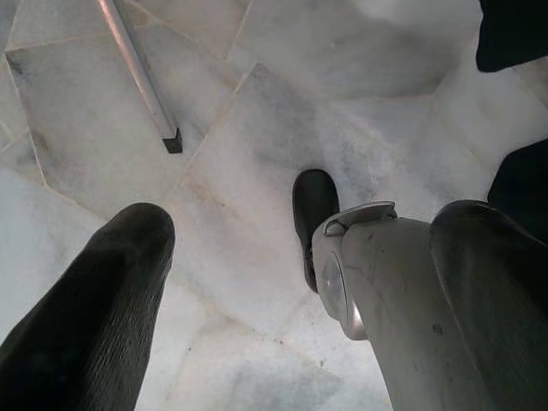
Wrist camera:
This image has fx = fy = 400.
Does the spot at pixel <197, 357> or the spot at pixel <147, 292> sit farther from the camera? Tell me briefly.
The spot at pixel <197, 357>.
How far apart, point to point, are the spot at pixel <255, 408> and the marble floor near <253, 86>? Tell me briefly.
Close to 510 millimeters.
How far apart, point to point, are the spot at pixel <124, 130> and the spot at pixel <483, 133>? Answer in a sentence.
I get 531 millimeters.
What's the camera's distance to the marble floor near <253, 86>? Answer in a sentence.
Its depth is about 588 millimeters.
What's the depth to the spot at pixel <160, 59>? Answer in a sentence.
It's 582 millimeters away.
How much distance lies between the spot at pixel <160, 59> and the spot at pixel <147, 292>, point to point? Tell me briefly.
Somewhere around 569 millimeters.
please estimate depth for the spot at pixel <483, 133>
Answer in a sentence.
The spot at pixel <483, 133> sits about 597 millimeters away.
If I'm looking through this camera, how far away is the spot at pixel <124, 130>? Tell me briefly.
596 millimeters, roughly.
